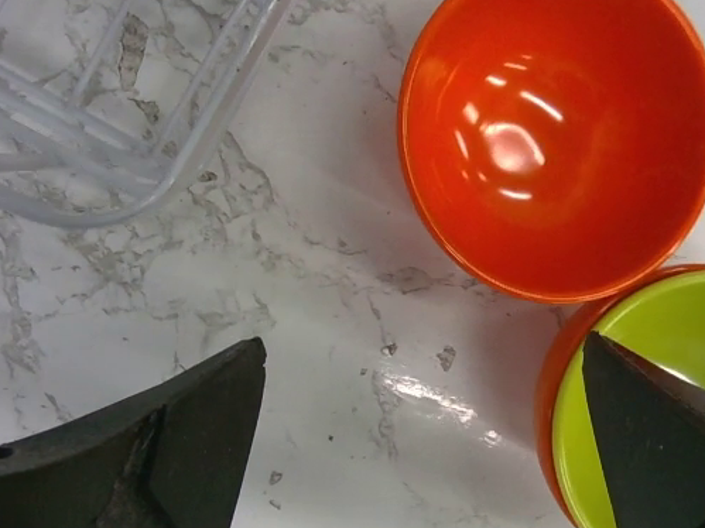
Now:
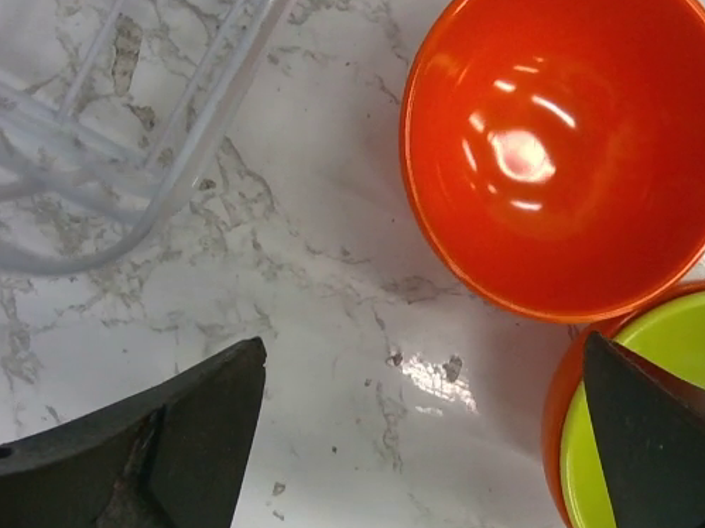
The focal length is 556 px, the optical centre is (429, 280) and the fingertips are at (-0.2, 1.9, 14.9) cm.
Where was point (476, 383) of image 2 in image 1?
[469, 372]
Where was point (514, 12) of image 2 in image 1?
[504, 10]
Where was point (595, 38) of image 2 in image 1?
[579, 37]
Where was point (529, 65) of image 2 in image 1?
[518, 62]
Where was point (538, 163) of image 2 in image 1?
[527, 154]
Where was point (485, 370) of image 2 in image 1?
[477, 359]
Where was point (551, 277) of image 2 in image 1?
[541, 260]
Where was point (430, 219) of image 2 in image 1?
[427, 205]
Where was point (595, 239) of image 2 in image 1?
[582, 226]
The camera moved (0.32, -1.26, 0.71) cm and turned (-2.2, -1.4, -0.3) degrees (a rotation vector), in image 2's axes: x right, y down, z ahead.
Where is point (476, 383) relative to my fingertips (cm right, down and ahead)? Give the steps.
Match in image 1: (469, 372)
Lens distortion: small
With the camera's turn undone = (469, 372) rotated by (2.2, 1.4, 0.3) degrees = (482, 351)
Parallax in y = 351 - 383 = -32 px
Pixels from centre = 351 - 280 = 71 px
Depth = (focal length * move down - pixels from centre * move ahead) / parallax = (556 * (-1.26) - 71 * 0.71) / (-32) = (-700.56 - 50.41) / (-32) = -750.97 / (-32) = 23.5 cm
Right of the camera = (x - centre x) * depth / focal length = (476 - 429) * 23.5 / 556 = 2.0 cm
Down from the camera = (y - centre y) * depth / focal length = (383 - 280) * 23.5 / 556 = 4.4 cm
From the fingertips = (right, down, depth) - fingertips = (2.0, 4.4, 23.5) - (-0.2, 1.9, 14.9) = (2.2, 2.5, 8.6) cm
Is that point where the fingertips would close? no
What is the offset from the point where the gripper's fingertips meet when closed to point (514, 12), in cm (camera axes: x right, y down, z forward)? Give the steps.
Match in image 1: (504, 10)
Lens distortion: small
With the camera's turn undone = (504, 10) rotated by (2.2, 1.4, 0.3) degrees = (521, -18)
Parallax in y = -18 - 12 = -30 px
Pixels from centre = -18 - 280 = -298 px
Depth = (focal length * move down - pixels from centre * move ahead) / parallax = (556 * (-1.26) - (-298) * 0.71) / (-30) = (-700.56 - (-211.58)) / (-30) = -488.98 / (-30) = 16.3 cm
Right of the camera = (x - centre x) * depth / focal length = (514 - 429) * 16.3 / 556 = 2.5 cm
Down from the camera = (y - centre y) * depth / focal length = (12 - 280) * 16.3 / 556 = -7.9 cm
From the fingertips = (right, down, depth) - fingertips = (2.5, -7.9, 16.3) - (-0.2, 1.9, 14.9) = (2.7, -9.8, 1.4) cm
Is that point where the fingertips would close? no
